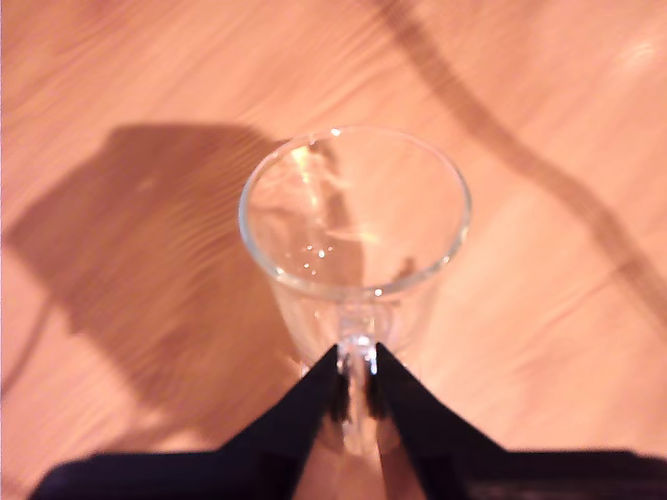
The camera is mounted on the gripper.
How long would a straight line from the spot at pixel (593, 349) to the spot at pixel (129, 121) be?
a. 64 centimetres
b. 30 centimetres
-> b
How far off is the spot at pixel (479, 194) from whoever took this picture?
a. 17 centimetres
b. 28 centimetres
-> b
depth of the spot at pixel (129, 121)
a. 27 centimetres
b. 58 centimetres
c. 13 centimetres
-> a
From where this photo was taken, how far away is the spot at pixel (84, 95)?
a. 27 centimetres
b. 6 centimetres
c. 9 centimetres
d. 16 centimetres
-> a
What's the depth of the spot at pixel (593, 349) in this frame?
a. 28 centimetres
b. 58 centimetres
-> a
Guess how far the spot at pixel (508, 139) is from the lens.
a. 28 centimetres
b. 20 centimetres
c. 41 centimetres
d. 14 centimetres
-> a
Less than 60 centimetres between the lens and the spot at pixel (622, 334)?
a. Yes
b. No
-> a
